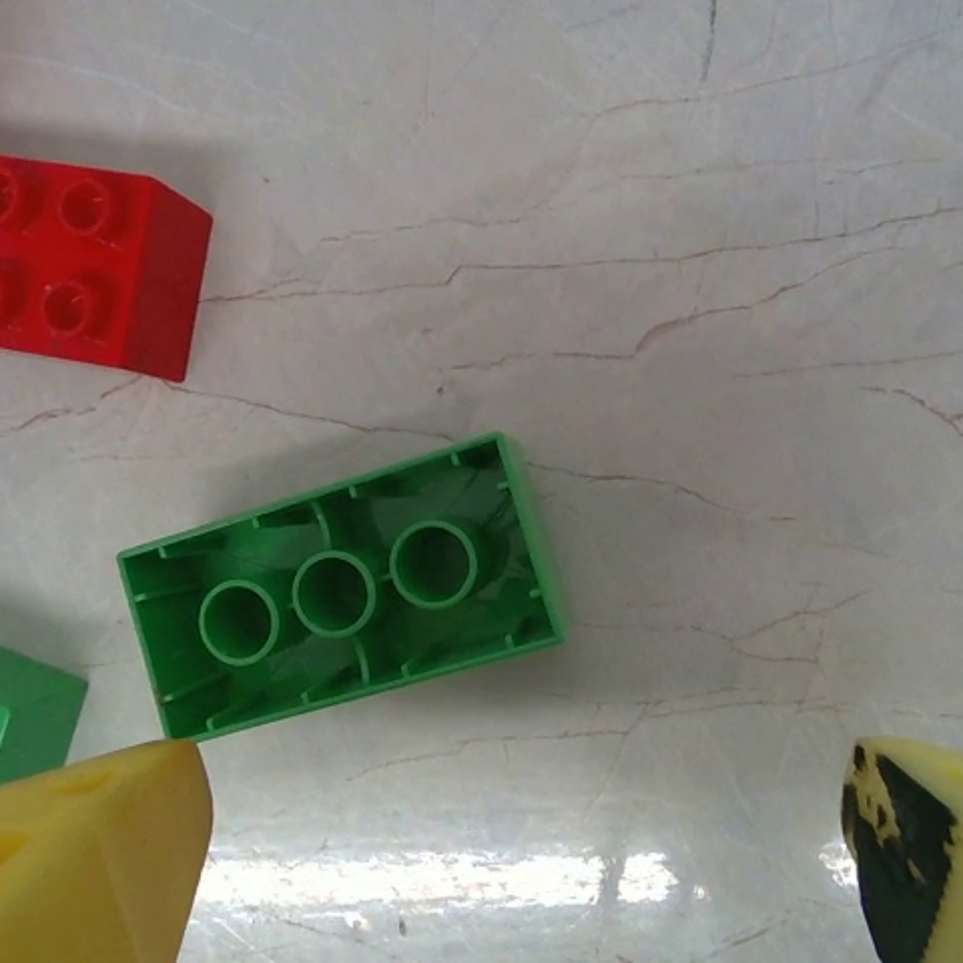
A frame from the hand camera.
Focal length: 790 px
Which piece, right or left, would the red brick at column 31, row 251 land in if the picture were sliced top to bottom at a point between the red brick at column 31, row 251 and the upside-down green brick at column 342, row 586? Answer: left
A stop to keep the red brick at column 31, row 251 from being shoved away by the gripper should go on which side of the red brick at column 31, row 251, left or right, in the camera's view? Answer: left
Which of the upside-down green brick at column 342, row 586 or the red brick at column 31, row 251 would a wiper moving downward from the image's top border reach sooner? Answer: the red brick
